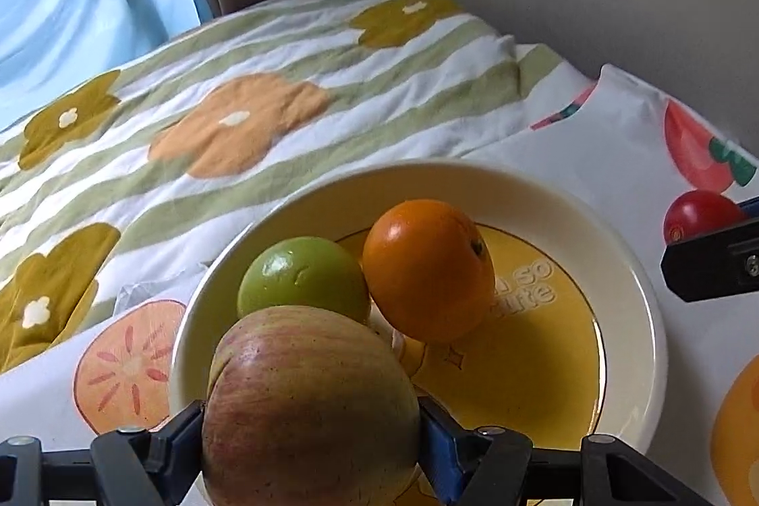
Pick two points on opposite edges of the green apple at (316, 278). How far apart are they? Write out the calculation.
Real span ~ 4.9 cm
Opposite edges: (244, 275), (364, 280)
Span in the image = sqrt((364 - 244)**2 + (280 - 275)**2) = 120 px
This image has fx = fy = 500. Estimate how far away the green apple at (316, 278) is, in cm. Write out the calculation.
Depth = focal length * real span / span in the image = 500 * 4.9 / 120 = 20.4 cm
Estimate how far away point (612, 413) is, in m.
0.162
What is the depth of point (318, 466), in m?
0.111
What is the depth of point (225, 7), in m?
1.203
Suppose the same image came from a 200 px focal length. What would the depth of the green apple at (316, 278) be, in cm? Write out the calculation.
Depth = focal length * real span / span in the image = 200 * 4.9 / 120 = 8.2 cm
